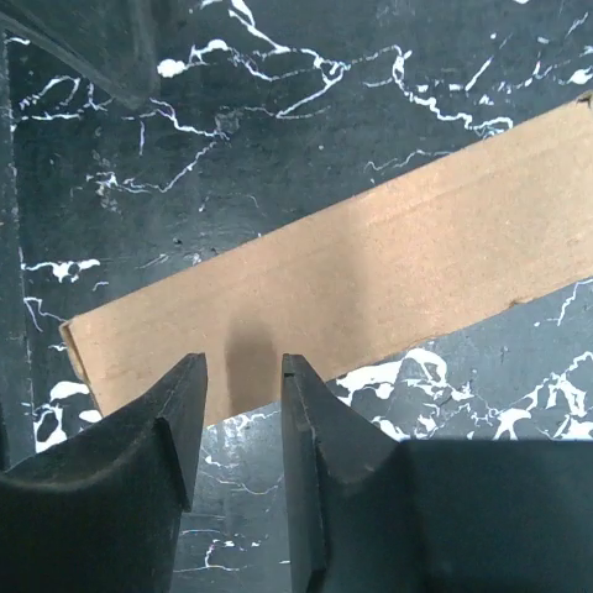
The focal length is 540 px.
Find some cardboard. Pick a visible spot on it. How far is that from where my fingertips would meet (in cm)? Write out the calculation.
Where the fingertips would meet: pixel (239, 365), depth ≈ 14.9 cm
Cardboard: pixel (508, 219), depth ≈ 15.2 cm
Ahead = object depth − fingertip depth = 15.2 − 14.9 = 0.3 cm
Right of the fingertips ≈ 7.6 cm
Down from the fingertips ≈ -4.1 cm
Straight-line distance = √(ahead² + right² + down²) = √(0.3² + 7.6² + (-4.1)²) = 8.6 cm
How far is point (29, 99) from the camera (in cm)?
29.1
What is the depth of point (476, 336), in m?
0.26
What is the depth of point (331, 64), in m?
0.27
